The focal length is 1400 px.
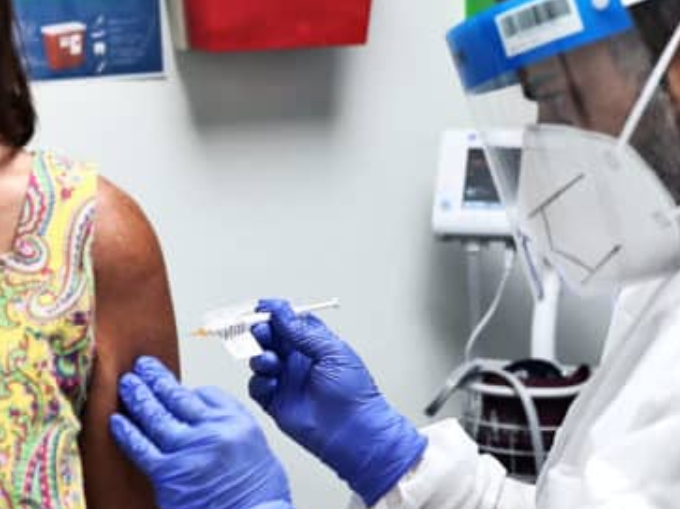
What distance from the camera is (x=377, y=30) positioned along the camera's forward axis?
2.44m

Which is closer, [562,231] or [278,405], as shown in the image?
[562,231]

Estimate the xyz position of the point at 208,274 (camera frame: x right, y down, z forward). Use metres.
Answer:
(-0.22, 0.03, 2.38)

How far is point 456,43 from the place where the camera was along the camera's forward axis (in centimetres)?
137

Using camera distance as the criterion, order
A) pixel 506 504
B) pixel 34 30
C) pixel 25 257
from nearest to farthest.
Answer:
1. pixel 25 257
2. pixel 506 504
3. pixel 34 30

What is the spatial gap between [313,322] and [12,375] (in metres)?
0.51

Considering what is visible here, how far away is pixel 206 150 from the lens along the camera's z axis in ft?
7.72

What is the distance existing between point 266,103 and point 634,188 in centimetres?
116

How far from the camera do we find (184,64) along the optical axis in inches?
91.2

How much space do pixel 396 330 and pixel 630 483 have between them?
1.42 meters

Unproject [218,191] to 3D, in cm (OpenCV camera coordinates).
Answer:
(-21, -11, 237)

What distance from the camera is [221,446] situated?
1398mm

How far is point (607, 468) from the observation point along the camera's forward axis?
115 centimetres

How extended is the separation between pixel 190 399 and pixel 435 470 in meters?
0.36

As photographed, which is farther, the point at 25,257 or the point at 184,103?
the point at 184,103

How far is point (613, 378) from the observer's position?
138 cm

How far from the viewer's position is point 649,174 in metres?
1.29

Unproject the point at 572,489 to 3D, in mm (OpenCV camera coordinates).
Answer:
(212, 215, 1280)

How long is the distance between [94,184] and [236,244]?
100 cm

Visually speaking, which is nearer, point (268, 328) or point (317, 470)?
point (268, 328)

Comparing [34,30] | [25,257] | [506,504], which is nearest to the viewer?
[25,257]

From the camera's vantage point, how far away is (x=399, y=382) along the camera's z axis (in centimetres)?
255

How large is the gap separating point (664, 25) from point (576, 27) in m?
0.08
